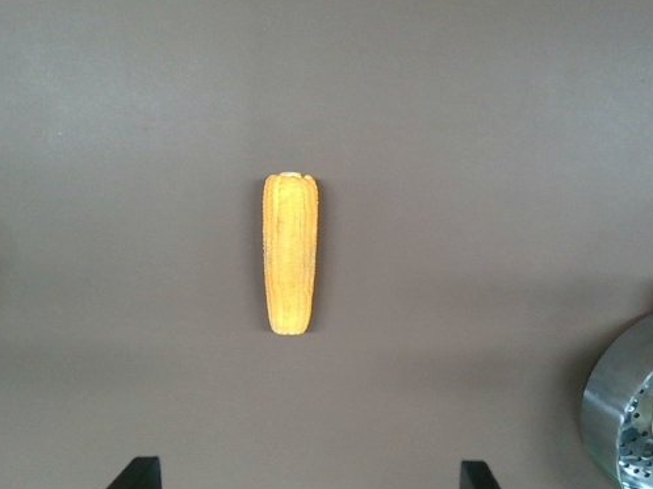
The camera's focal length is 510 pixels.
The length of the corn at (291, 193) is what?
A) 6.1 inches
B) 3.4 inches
A
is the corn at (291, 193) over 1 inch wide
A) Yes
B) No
A
